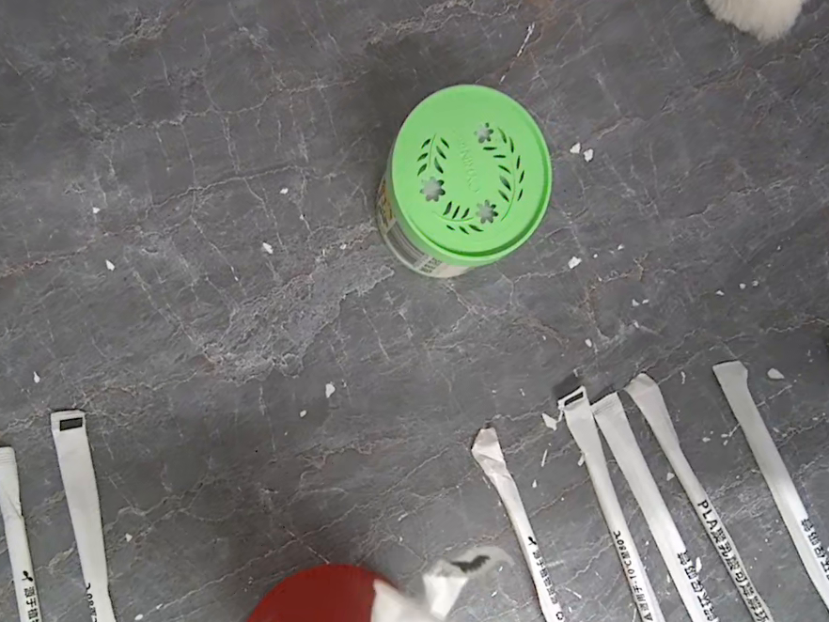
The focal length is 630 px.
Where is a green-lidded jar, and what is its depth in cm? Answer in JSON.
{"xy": [467, 179], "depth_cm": 25.9}
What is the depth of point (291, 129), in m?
0.30
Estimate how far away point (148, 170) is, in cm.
29.2
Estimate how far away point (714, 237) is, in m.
0.33
